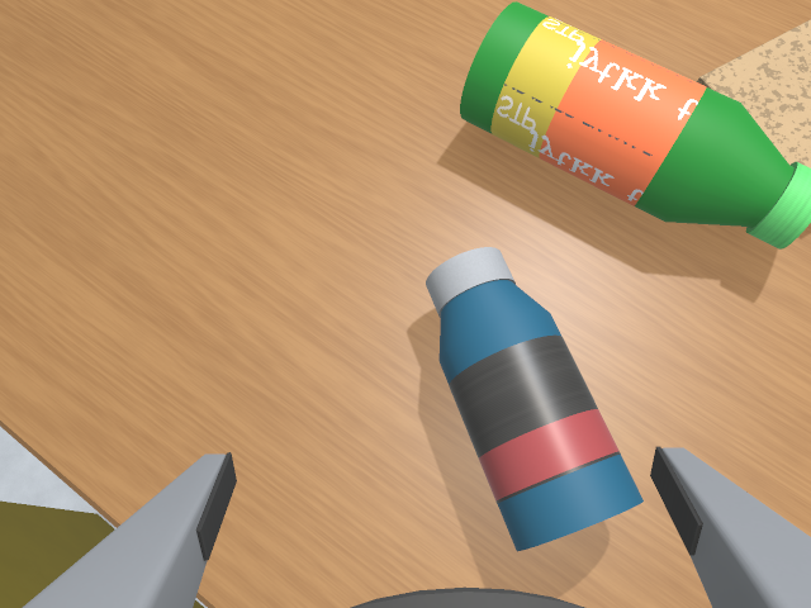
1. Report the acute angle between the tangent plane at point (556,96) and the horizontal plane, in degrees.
43 deg.
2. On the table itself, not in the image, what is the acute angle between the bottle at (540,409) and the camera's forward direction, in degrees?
20 deg.
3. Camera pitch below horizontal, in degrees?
68 deg.
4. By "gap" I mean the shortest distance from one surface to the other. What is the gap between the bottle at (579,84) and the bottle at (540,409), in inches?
2.0 inches.
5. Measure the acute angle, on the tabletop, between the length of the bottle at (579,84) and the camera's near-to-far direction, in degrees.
56 deg.
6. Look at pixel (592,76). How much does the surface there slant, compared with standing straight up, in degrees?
74 deg.
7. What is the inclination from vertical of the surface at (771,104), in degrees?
90 deg.
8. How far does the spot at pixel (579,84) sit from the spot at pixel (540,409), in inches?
4.8 inches.
